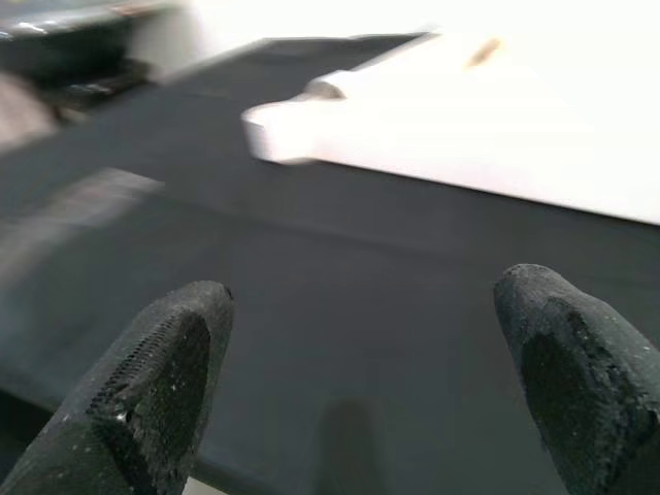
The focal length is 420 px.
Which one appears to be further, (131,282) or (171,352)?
(131,282)

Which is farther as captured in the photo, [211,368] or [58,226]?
[58,226]

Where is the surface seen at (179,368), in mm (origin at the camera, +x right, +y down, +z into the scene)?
(-26, 22, 72)

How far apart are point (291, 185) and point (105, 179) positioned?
0.556ft

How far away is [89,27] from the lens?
83.1 centimetres

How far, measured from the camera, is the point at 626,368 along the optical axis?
0.200ft

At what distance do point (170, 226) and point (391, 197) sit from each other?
0.161 m

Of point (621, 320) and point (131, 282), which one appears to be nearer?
point (621, 320)

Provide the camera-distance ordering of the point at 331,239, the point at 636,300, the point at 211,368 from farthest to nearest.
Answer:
the point at 331,239 > the point at 636,300 > the point at 211,368

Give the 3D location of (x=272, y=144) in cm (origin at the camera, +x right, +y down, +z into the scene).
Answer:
(-4.9, -8.3, 35.1)

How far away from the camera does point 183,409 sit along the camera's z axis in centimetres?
7.3

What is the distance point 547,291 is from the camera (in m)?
0.083

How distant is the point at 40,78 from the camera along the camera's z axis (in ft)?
2.936

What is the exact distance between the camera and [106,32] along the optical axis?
85.9cm

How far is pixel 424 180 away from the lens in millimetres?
324

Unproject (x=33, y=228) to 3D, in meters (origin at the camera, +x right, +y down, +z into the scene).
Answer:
(-0.220, -0.011, 0.308)

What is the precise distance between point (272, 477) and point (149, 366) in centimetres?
11.1

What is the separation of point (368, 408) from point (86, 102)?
3.256ft

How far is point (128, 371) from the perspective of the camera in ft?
0.210

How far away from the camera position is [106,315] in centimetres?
23.0

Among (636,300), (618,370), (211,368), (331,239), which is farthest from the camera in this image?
(331,239)

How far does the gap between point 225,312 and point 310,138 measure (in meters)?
0.271

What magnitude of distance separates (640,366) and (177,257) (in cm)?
25.3
